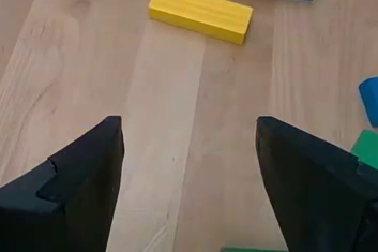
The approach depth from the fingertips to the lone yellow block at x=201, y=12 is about fifteen centimetres.
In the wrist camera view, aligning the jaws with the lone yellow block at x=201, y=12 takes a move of two centimetres to the right and one centimetre up.
